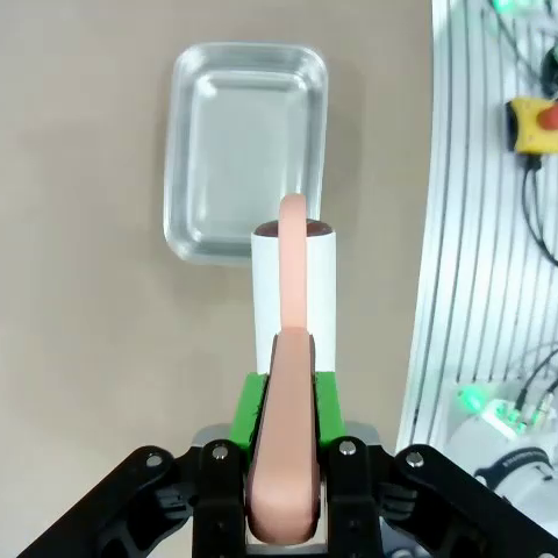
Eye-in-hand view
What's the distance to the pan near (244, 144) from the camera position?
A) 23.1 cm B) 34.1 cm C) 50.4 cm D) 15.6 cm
B)
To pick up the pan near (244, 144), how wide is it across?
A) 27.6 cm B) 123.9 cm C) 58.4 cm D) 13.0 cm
D)
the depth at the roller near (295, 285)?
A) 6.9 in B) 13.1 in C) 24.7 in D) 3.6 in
A)
